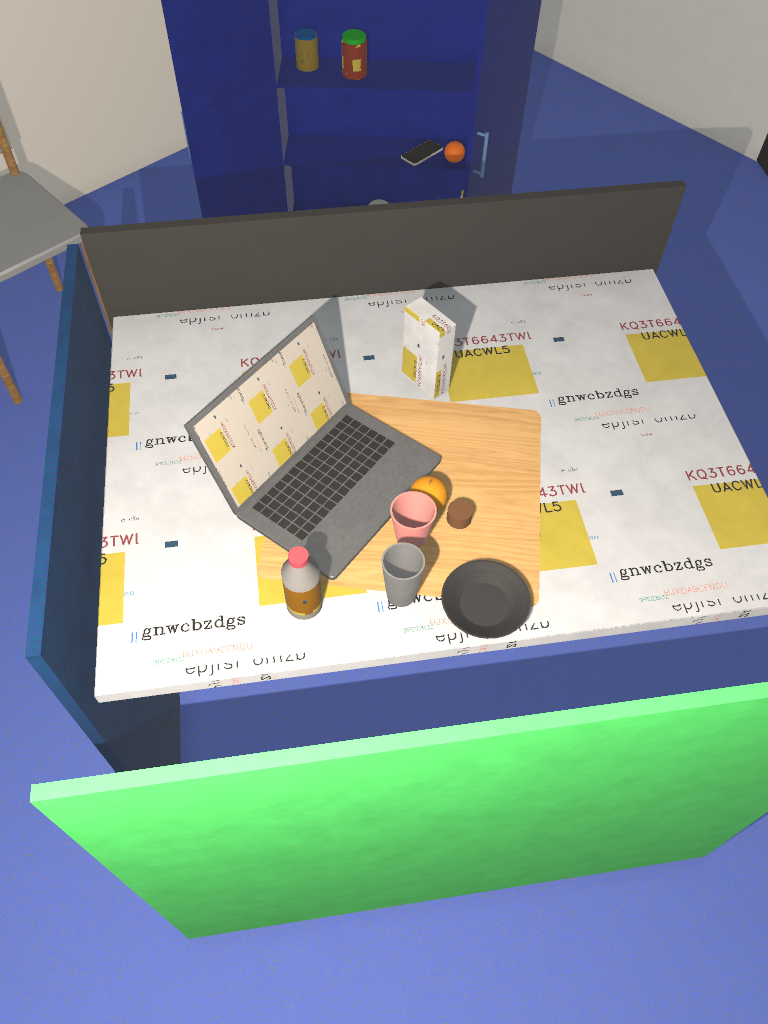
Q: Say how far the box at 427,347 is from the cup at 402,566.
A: About 0.43m
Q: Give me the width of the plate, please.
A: About 0.14m
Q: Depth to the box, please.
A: About 1.52m
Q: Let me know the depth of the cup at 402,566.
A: About 1.34m
